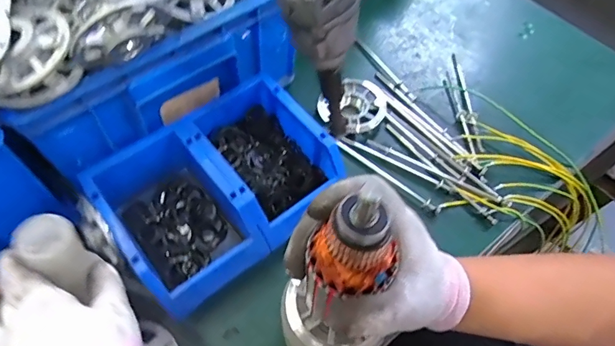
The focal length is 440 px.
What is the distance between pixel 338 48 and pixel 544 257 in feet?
0.768

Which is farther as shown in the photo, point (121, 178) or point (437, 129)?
point (437, 129)

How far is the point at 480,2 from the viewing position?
0.648 m

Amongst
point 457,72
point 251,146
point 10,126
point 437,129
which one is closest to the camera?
point 10,126

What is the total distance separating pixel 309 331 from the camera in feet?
1.085

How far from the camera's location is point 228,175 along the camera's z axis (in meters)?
0.406

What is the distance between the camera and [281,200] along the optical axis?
45.6 centimetres

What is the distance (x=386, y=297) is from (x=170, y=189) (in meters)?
0.303

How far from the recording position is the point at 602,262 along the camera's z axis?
33.2 cm

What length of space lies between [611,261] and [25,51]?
18.32 inches

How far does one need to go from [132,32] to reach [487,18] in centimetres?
49.3

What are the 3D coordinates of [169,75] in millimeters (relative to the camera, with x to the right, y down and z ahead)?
(-128, -90, 409)

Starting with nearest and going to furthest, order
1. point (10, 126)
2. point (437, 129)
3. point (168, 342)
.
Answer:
point (10, 126) < point (168, 342) < point (437, 129)

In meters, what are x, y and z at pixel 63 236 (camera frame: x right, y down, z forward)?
(-0.162, 0.042, 0.293)

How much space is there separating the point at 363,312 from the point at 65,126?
0.302 m

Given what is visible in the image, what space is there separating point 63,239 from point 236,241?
0.178 m

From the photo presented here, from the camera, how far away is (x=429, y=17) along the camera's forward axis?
63.1 centimetres

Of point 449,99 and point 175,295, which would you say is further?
point 449,99

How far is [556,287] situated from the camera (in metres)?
0.313

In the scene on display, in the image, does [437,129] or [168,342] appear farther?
[437,129]

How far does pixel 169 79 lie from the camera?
410 millimetres

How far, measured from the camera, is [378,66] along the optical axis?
57.2 cm

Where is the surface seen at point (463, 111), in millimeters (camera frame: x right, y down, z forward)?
(188, -74, 534)
